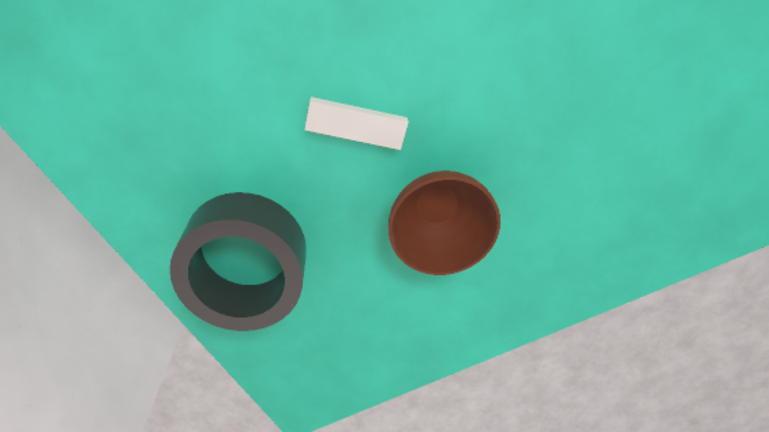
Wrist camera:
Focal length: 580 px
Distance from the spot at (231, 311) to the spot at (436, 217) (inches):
7.3 in
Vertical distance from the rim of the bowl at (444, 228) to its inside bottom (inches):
1.6 in
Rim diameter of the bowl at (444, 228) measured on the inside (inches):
3.1 in
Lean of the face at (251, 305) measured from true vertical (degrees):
0 degrees
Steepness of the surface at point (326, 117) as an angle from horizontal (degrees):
0 degrees
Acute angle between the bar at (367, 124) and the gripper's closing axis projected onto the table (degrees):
13 degrees
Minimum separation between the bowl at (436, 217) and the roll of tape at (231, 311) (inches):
2.8 in
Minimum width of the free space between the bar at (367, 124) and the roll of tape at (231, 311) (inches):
2.7 in
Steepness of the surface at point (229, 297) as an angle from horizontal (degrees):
90 degrees
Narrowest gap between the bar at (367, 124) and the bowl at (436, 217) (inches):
1.0 in
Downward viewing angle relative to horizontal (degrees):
63 degrees
